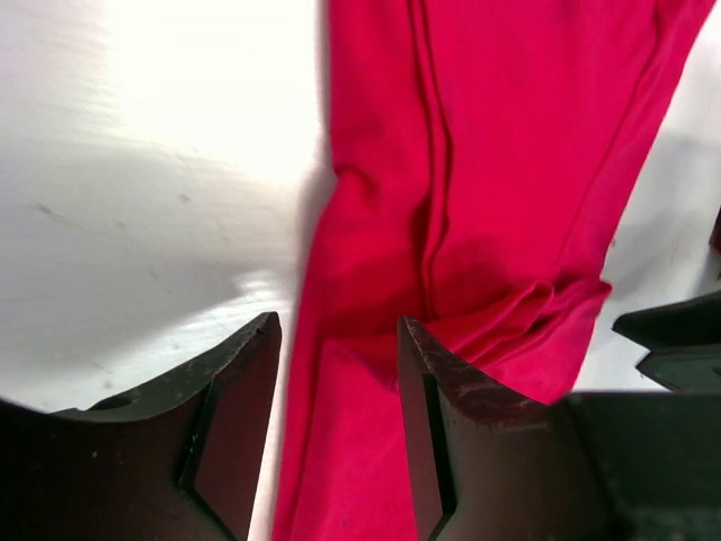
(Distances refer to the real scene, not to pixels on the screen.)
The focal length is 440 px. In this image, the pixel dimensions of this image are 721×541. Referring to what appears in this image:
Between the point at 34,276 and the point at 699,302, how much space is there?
343mm

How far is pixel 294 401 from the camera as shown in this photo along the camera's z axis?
0.186 meters

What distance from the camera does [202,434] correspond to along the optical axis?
7.8cm

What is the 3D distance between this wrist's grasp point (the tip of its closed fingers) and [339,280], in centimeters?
2.9

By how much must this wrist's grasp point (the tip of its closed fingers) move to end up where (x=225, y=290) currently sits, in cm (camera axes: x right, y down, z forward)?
(-3.9, -1.1, 0.7)

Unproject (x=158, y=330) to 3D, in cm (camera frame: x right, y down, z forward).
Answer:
(-6.5, 1.9, 14.8)

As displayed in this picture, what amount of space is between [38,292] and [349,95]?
0.375ft

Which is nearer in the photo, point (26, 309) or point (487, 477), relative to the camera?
point (487, 477)

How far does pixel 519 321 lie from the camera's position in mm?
229

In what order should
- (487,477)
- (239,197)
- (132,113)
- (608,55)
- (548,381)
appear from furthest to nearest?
(548,381) > (608,55) > (239,197) > (132,113) > (487,477)

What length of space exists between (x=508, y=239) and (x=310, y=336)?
0.110m

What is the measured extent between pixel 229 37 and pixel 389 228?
0.288 ft

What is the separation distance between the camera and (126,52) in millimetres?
117

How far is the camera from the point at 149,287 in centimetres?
14.2

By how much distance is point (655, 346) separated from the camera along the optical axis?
288mm

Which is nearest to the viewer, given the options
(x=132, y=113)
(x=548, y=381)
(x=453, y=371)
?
(x=453, y=371)

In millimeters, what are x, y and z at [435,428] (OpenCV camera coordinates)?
(15, 28, 79)

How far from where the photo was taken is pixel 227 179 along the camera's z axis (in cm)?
14.3

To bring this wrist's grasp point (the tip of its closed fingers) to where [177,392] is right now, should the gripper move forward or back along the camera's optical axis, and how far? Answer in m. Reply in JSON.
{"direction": "back", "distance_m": 0.066}

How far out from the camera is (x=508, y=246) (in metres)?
0.218

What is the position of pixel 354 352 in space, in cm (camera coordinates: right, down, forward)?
(0.1, 3.1, 17.9)

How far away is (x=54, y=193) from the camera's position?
11.9cm

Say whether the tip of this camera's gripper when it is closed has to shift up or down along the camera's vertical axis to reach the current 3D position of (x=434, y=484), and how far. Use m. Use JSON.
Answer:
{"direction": "down", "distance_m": 0.021}

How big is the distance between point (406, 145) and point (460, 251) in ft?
0.200

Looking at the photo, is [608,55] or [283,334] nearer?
[283,334]

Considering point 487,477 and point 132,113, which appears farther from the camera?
point 132,113

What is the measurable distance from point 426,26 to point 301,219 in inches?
3.19
